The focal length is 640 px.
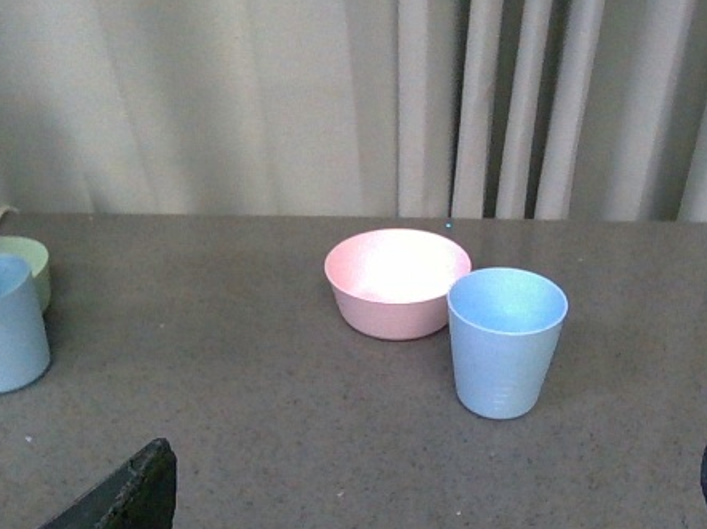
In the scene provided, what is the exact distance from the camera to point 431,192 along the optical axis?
67.7cm

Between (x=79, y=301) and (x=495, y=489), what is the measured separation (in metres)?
0.402

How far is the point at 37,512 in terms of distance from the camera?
1.226 feet

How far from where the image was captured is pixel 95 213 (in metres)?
0.739

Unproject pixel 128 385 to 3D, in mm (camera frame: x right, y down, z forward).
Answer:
(-165, 90, 471)

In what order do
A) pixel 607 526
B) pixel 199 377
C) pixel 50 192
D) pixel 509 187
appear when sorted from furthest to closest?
pixel 50 192 → pixel 509 187 → pixel 199 377 → pixel 607 526

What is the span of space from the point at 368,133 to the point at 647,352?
342mm

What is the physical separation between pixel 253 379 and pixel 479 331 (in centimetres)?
18.0

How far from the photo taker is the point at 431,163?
658mm

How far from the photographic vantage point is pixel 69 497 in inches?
15.03

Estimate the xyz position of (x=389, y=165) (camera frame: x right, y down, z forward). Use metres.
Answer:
(0.038, -0.103, 0.673)

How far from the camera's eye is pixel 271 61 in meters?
0.636

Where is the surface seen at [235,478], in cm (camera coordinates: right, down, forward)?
(-7.2, 13.2, 38.8)

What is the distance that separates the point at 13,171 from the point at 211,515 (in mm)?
554

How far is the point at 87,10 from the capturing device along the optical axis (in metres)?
0.637

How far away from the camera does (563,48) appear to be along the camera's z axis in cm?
59.3

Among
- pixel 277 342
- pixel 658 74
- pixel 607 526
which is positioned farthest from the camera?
pixel 658 74

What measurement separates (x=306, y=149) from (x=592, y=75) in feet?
0.956

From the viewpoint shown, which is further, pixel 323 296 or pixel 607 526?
pixel 323 296

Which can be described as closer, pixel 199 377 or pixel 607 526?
pixel 607 526

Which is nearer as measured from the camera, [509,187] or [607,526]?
[607,526]

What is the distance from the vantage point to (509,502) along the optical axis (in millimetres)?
361

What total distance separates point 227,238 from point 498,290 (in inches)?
12.96
